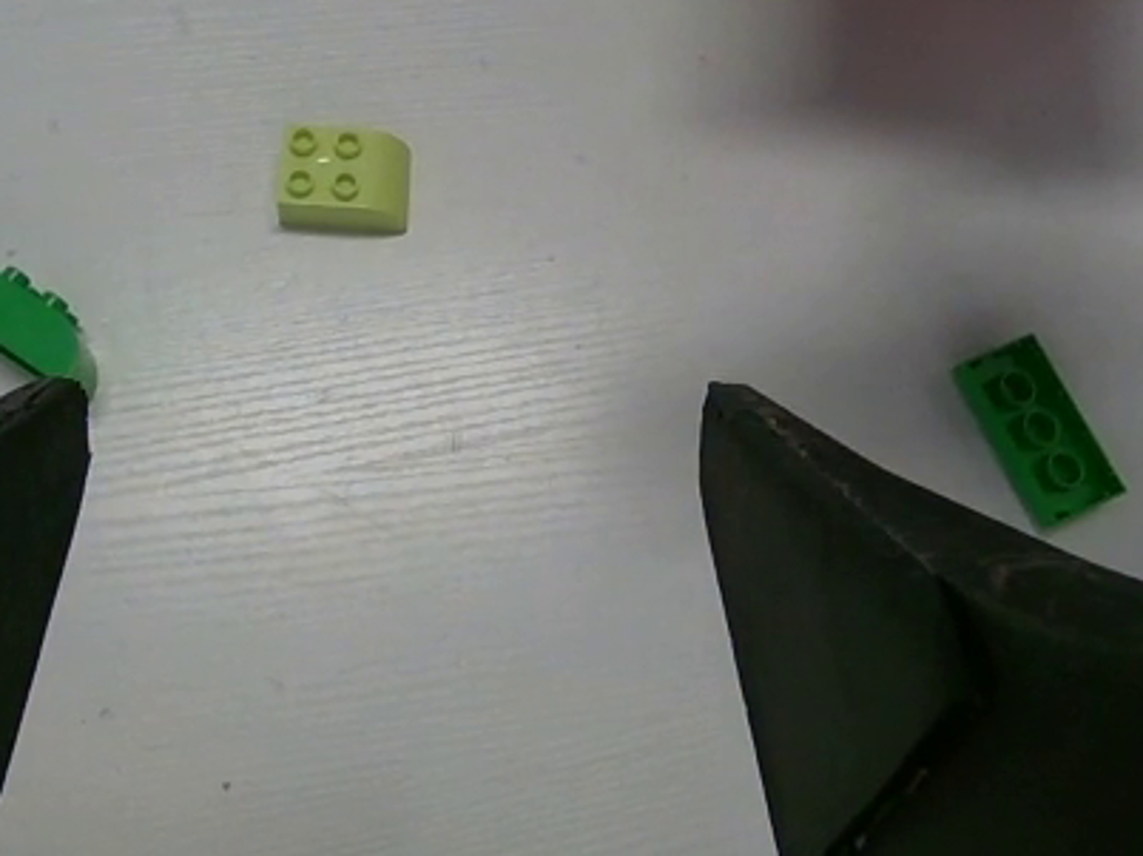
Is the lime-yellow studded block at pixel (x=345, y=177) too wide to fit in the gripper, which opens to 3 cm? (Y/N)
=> Y
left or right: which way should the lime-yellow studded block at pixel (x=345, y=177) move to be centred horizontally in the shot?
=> right
